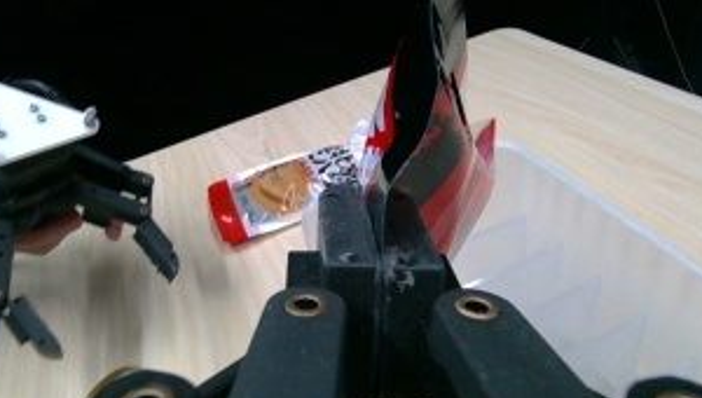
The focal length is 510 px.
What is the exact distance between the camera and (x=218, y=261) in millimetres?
389

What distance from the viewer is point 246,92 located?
3.738ft

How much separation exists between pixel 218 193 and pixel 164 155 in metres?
0.140

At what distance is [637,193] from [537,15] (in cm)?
110.5

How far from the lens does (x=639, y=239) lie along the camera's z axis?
225mm

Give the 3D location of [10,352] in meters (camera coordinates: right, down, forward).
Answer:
(-0.245, 0.110, 0.348)

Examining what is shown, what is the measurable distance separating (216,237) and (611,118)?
0.352 meters

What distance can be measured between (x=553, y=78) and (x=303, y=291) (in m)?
0.519

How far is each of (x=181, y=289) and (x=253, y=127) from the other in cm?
23.4

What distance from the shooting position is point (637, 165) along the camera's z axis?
40.1 centimetres

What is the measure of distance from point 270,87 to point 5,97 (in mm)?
928

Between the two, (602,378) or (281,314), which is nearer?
(281,314)

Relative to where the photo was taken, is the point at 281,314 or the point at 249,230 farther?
the point at 249,230

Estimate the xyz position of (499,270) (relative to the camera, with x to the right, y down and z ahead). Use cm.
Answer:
(8.1, 3.9, 28.9)

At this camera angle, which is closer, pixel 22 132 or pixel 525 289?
pixel 22 132

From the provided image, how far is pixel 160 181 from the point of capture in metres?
0.497

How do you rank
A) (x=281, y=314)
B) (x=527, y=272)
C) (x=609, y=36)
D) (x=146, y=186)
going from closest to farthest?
(x=281, y=314), (x=527, y=272), (x=146, y=186), (x=609, y=36)

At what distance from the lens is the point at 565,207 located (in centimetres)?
26.2

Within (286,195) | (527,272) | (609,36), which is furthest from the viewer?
(609,36)

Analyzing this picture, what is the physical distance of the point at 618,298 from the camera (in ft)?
0.797

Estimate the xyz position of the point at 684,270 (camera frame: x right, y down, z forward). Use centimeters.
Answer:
(13.0, 2.8, 21.0)

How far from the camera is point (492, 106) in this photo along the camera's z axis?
504 millimetres

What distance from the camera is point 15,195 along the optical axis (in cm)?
27.7
